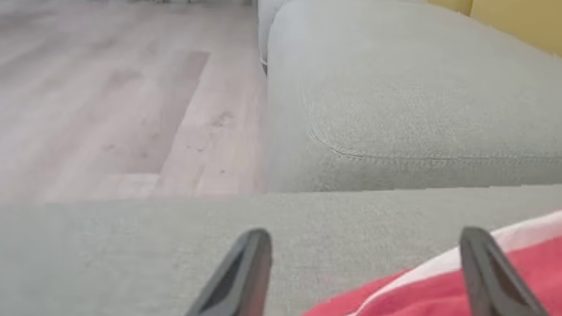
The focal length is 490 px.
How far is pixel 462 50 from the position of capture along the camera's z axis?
0.811 metres

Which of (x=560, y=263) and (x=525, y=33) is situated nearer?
(x=560, y=263)

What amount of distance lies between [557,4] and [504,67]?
1.418 ft

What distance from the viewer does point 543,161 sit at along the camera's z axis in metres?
0.508

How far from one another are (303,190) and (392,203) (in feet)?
0.737

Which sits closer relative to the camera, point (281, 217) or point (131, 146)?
point (281, 217)

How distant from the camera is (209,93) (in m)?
1.728

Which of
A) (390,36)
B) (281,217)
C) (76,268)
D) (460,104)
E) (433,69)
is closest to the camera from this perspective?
(76,268)

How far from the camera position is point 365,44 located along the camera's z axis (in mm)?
830

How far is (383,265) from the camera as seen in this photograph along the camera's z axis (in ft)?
0.821

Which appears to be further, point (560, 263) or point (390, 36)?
point (390, 36)

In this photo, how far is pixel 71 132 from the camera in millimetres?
1412

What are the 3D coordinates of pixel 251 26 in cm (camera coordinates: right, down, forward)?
(-14.6, -71.9, 281.6)

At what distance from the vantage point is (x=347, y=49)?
81.7 centimetres

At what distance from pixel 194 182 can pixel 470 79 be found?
693 mm

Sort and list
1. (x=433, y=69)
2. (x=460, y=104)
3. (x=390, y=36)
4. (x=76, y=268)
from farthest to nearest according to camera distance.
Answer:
(x=390, y=36)
(x=433, y=69)
(x=460, y=104)
(x=76, y=268)

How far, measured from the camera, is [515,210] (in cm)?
30.9

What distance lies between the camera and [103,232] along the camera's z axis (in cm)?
29.3

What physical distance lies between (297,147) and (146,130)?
0.930 metres

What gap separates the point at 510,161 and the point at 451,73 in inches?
8.07

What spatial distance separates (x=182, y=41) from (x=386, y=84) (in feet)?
6.353

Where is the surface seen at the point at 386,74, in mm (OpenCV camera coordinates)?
(146, -115, 668)

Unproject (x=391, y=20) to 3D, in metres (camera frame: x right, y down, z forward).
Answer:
(0.238, -0.294, 1.045)
